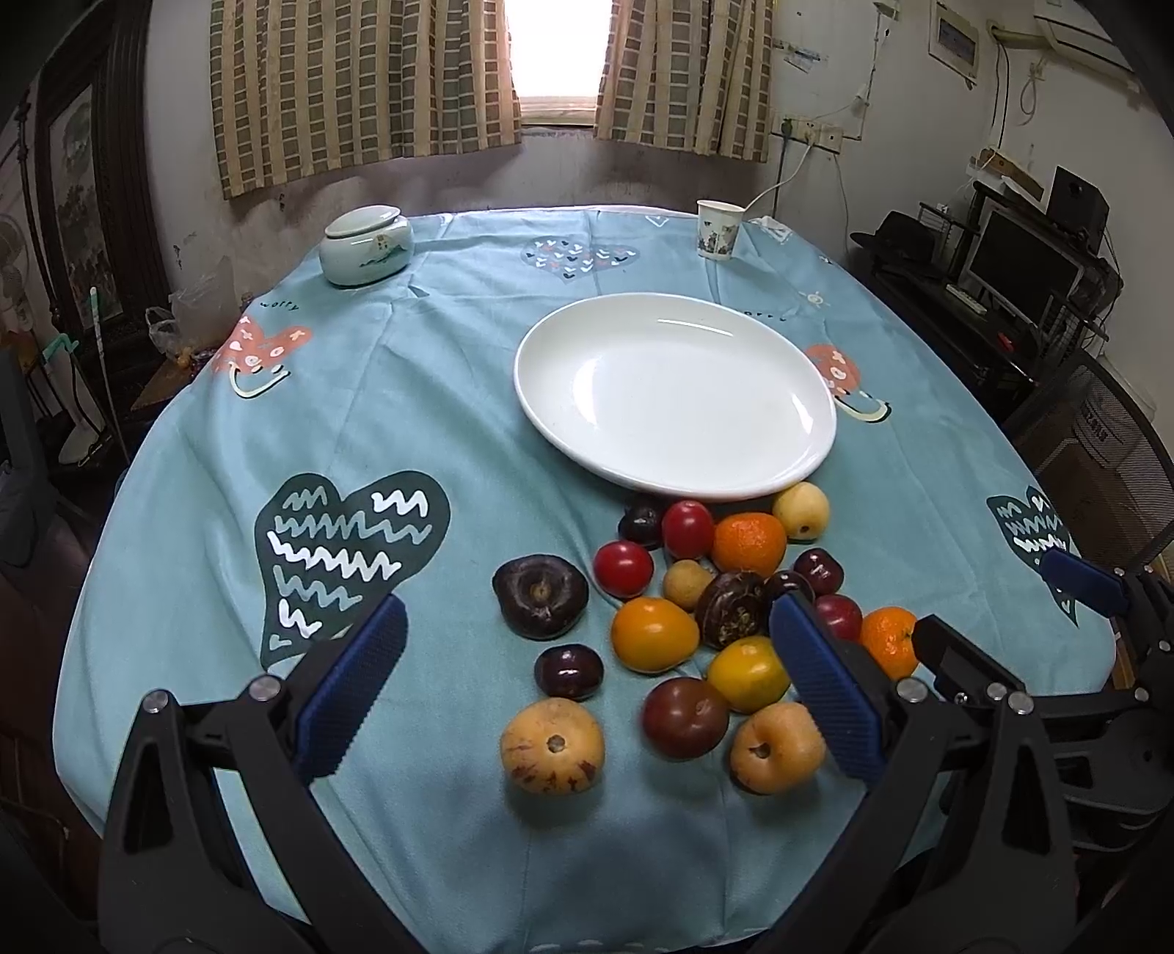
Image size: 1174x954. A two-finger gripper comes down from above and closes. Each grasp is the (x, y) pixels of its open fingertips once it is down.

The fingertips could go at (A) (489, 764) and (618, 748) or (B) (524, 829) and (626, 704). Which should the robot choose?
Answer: A

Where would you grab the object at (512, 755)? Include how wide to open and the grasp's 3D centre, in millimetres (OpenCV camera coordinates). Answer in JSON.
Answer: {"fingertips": [[479, 760], [624, 732]], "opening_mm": 67, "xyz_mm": [-15, 128, 174]}

